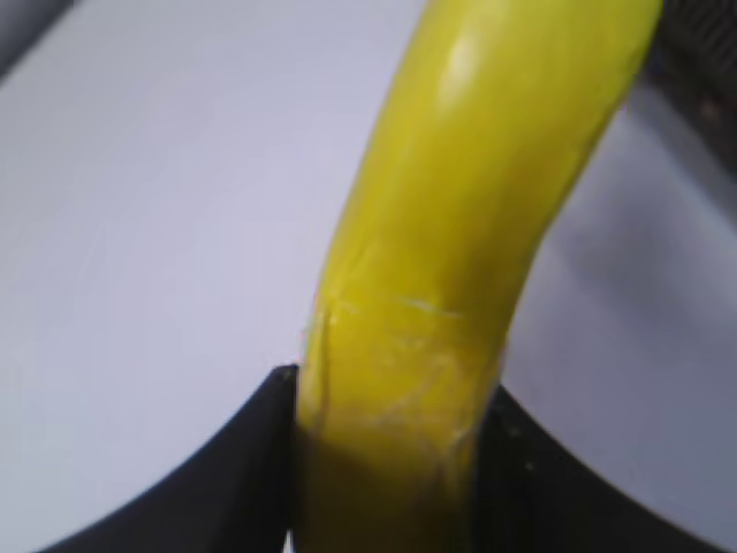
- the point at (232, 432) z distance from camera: 4 inches
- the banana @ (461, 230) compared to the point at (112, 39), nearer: the banana @ (461, 230)
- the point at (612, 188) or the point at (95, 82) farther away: the point at (95, 82)
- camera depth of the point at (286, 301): 12 inches
